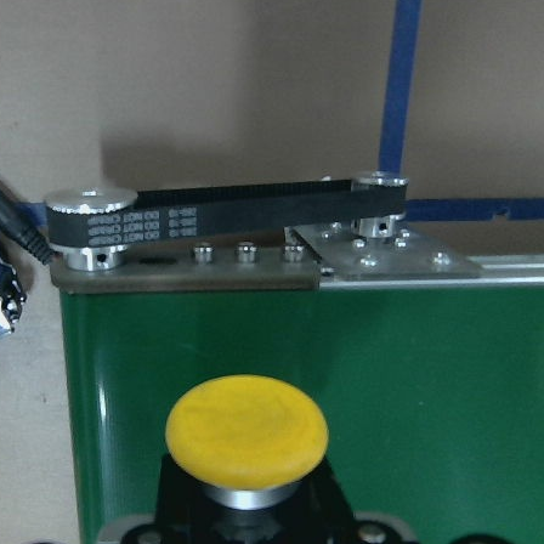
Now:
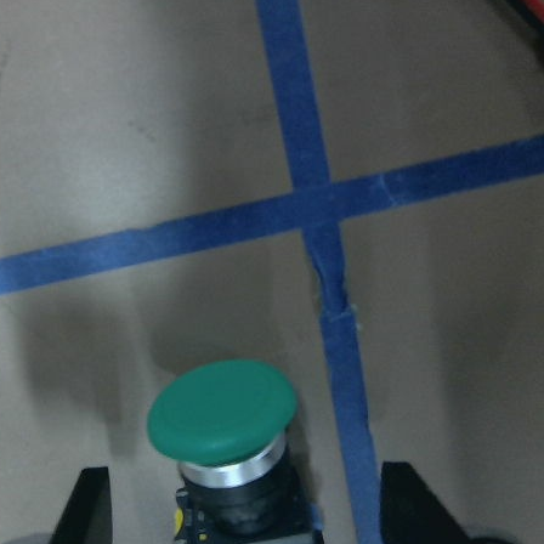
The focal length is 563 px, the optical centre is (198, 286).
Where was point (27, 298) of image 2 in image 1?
out of view
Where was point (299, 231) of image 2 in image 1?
out of view
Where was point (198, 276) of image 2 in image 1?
out of view
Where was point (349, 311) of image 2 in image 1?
out of view
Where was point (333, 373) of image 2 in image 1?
out of view
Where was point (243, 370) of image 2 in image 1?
out of view
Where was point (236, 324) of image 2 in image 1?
out of view
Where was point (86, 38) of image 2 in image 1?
out of view
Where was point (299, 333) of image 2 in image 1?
out of view
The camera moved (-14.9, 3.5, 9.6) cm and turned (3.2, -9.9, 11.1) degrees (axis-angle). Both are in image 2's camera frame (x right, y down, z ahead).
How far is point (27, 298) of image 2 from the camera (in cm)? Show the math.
In image 1: out of view, so can't triangulate
Depth by eye ≈ 15.7 cm
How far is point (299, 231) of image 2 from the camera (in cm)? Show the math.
In image 1: out of view, so can't triangulate
Depth by eye ≈ 15.1 cm
